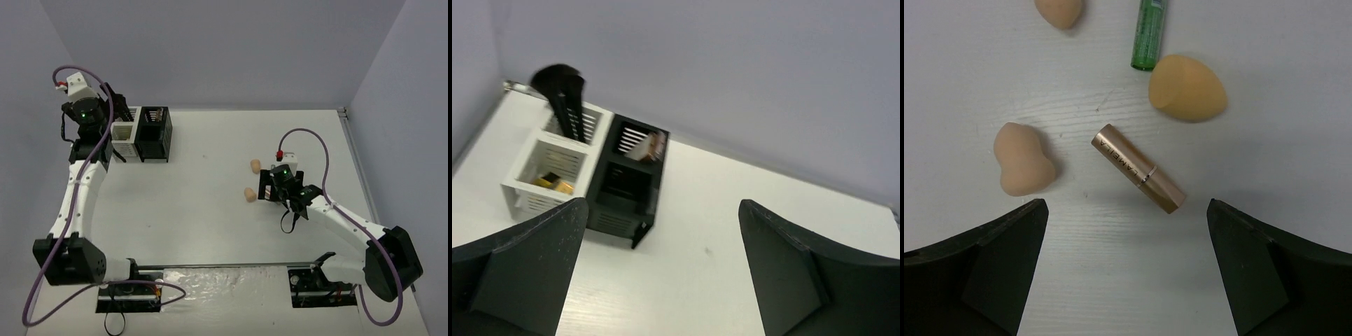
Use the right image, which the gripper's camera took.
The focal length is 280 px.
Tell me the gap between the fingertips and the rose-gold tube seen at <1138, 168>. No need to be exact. 0.05 metres.
